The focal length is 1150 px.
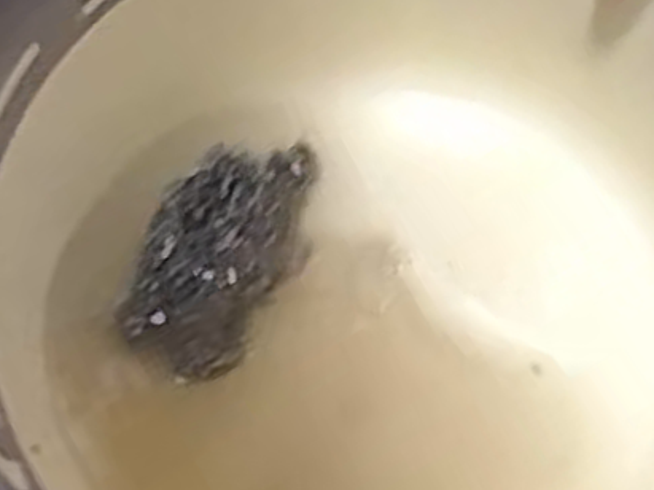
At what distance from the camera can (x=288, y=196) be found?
1.634ft

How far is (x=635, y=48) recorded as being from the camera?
47.2 centimetres

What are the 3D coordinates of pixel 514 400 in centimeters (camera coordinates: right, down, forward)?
(7.6, 6.3, 46.2)

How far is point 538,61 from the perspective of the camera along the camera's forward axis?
0.496 m

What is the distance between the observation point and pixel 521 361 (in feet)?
1.554

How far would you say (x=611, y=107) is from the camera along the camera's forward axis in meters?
0.482

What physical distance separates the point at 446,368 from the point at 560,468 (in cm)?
6.1

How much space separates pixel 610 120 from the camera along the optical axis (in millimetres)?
483

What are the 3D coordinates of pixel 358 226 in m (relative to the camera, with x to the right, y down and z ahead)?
(0.014, -0.008, 0.494)

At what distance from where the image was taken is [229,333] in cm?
45.6

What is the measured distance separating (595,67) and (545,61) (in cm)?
2.3

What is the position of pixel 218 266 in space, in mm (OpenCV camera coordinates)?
(-44, 9, 466)

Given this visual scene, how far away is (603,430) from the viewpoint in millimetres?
447

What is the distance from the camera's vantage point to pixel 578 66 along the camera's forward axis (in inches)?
19.22
